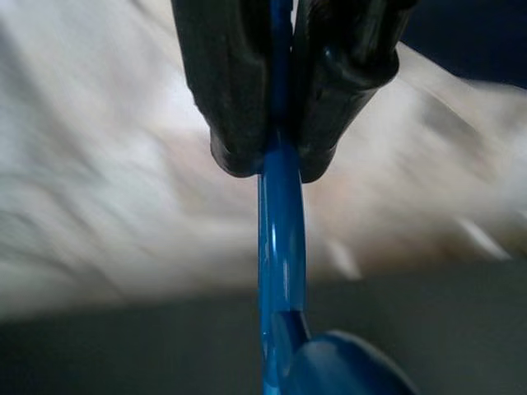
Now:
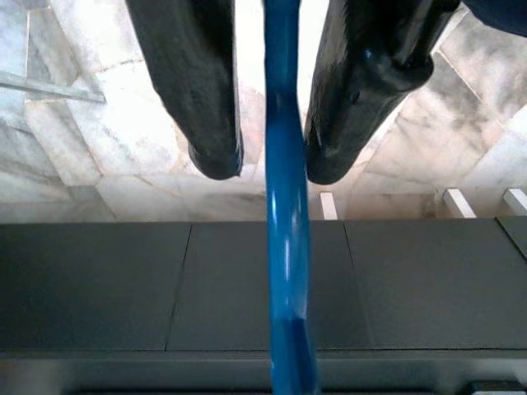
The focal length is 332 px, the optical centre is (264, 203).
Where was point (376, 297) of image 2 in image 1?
[414, 360]
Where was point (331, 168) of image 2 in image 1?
on the gripper
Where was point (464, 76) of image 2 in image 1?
[458, 110]
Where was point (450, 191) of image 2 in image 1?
[464, 224]
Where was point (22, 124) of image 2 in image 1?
[19, 213]
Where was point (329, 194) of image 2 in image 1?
[340, 243]
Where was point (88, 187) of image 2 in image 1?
[90, 266]
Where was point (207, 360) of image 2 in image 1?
out of view
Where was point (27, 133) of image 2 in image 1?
[25, 221]
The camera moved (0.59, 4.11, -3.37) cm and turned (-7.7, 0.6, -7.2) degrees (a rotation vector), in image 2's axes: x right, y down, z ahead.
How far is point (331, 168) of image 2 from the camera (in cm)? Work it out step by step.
In image 1: it moves with the camera, so can't triangulate
Depth by eye ≈ 8.6 cm
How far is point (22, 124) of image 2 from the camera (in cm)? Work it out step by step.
In image 1: (19, 213)
Lens distortion: small
Corrected for the turn = (19, 213) rotated by (7.7, -0.6, 7.2) degrees = (14, 137)
Parallax in y = 137 - 124 = 13 px
Pixels from centre = 137 - 203 = -66 px
Depth = (focal length × move down - pixels from centre × move ahead) / parallax = (332 × 4.11 - (-66) × (-3.37)) / 13 = (1364.52 - 222.42) / 13 = 1142.1 / 13 = 87.9 cm
